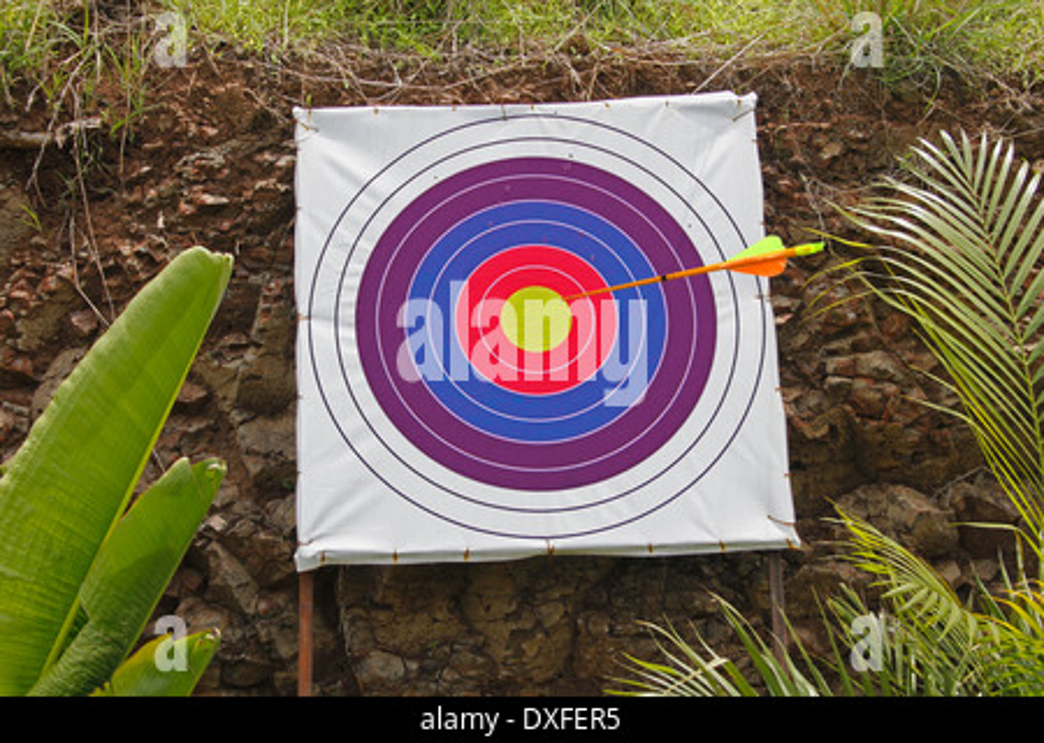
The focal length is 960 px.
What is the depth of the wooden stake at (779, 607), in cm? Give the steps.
Opposite edges: (774, 553), (780, 662)
True size ~ 24.1 cm
Size in pixels = sqrt((780 - 774)**2 + (662 - 553)**2) = 109 px
Depth = focal length * true size / size in pixels = 960 * 24.1 / 109 = 212.3 cm
